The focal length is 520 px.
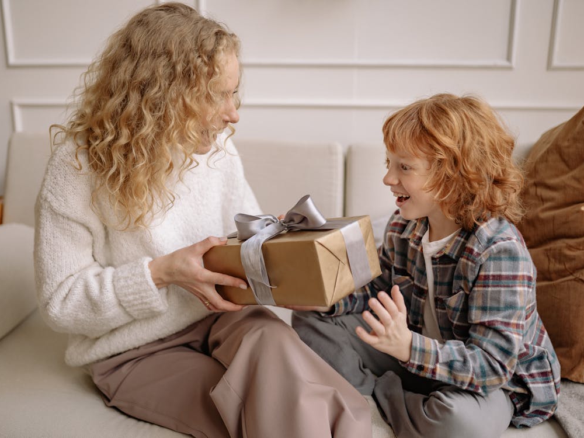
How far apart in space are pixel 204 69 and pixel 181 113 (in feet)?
0.32

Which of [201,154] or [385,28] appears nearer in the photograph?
[201,154]

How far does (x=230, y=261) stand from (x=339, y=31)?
114 cm

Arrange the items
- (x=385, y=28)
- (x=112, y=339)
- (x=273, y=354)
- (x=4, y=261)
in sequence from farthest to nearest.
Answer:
(x=385, y=28) > (x=4, y=261) > (x=112, y=339) > (x=273, y=354)

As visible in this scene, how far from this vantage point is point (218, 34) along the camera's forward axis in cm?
110

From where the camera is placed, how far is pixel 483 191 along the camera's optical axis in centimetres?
107

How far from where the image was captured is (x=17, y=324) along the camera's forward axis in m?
1.48

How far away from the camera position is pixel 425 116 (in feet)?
3.47

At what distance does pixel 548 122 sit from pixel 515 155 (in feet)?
1.54

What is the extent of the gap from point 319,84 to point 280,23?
0.25 meters

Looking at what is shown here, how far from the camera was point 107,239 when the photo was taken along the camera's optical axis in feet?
3.88

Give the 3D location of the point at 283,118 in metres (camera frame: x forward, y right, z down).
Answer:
(1.95, -0.03, -0.37)

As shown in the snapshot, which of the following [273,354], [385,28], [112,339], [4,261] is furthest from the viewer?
[385,28]

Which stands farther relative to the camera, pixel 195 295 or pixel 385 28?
pixel 385 28

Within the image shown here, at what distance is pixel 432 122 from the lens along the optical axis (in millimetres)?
1053

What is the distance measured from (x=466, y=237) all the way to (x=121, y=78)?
0.79m

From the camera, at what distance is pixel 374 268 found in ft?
3.33

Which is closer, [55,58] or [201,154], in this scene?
[201,154]

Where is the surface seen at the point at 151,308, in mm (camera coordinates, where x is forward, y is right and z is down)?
(1111, -295, 187)

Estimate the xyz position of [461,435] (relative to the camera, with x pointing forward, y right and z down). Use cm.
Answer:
(98, 32, 41)

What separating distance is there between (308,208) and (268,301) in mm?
195

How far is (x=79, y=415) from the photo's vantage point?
3.55 feet

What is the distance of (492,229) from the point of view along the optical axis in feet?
3.50
